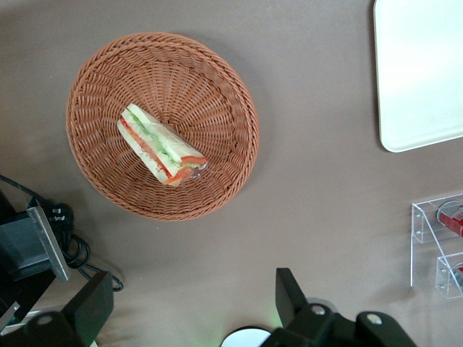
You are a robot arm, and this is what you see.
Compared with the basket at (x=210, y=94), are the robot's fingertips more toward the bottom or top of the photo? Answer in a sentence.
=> The robot's fingertips are closer to the bottom edge than the basket at (x=210, y=94).
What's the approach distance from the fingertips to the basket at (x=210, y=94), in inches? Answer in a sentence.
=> Along the gripper's pointing direction, the basket at (x=210, y=94) lies ahead of the fingertips by 12.3 in.
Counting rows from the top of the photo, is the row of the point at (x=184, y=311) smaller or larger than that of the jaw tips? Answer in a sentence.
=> The row number is larger for the point at (x=184, y=311).
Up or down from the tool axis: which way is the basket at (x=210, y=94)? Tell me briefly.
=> Shift up.
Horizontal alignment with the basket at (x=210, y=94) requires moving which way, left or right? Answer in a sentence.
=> The side of the gripper that the basket at (x=210, y=94) is on is the left.
